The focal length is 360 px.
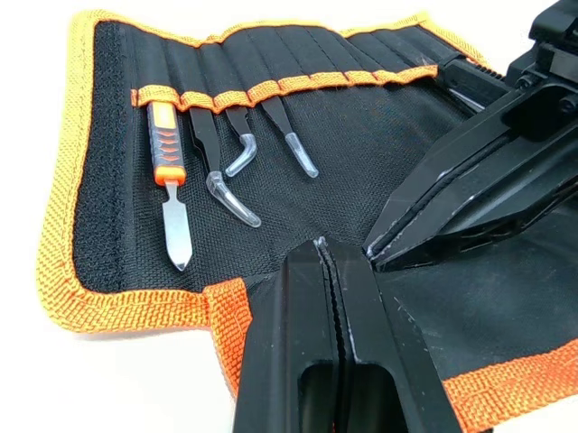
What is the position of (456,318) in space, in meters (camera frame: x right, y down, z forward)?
(0.044, 0.027, 0.093)

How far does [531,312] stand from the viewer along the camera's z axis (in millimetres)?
96

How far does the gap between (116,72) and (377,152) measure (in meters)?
0.110

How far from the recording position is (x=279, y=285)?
0.243 feet

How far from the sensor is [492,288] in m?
0.099

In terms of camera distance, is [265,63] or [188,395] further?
[265,63]

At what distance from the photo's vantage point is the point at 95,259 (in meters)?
0.092

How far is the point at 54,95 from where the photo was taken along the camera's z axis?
14.1 centimetres

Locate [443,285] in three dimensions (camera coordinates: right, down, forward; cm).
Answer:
(4.3, 1.9, 9.8)

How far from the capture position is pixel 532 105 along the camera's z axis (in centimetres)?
11.5

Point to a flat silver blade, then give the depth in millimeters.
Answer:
(177, 233), 102 millimeters

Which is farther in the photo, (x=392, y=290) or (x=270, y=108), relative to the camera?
(x=270, y=108)

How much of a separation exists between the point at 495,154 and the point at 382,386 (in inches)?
3.32

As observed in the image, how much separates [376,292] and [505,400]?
0.132 feet

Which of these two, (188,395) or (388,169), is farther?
(388,169)

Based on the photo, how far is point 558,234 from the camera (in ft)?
0.367

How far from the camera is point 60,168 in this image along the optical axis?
0.109m

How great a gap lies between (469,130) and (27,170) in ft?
0.476
